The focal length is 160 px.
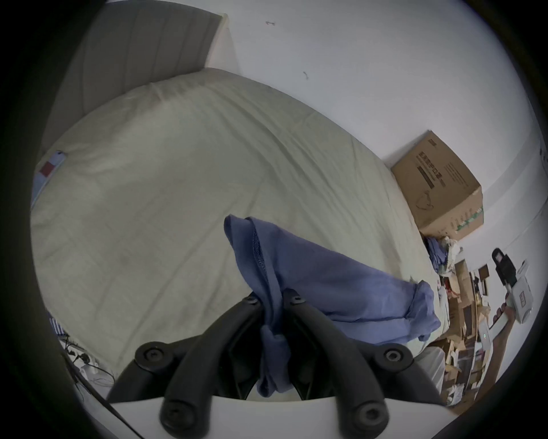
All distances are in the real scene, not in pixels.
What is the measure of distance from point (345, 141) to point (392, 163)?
0.673 meters

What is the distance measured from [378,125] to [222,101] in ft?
3.322

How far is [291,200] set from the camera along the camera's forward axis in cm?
30.0

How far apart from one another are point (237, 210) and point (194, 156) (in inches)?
5.20

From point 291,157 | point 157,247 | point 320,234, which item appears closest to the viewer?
point 157,247

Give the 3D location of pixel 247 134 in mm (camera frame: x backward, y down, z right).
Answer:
(-353, -206, -64)

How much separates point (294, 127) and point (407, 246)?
617 millimetres

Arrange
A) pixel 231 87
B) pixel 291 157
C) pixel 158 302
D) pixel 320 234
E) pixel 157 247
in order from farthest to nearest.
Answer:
pixel 231 87
pixel 291 157
pixel 320 234
pixel 157 247
pixel 158 302

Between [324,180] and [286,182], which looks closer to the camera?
[286,182]

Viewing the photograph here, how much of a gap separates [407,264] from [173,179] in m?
0.675

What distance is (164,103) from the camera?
0.970 feet

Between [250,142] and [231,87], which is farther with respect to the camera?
[231,87]

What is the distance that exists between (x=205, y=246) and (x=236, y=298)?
7.4cm

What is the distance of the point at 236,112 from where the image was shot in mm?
393

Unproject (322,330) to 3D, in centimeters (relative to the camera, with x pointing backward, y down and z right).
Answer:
(-6.0, 4.9, 2.2)

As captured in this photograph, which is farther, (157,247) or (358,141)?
(358,141)

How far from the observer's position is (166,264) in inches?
6.16

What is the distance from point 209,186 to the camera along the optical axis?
0.236 meters

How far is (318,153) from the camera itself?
1.540 feet

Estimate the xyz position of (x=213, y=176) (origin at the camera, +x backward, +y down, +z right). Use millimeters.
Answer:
(-249, -72, -101)

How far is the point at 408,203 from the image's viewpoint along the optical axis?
0.830 m

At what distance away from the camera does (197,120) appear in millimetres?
306

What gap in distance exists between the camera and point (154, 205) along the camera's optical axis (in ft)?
0.595
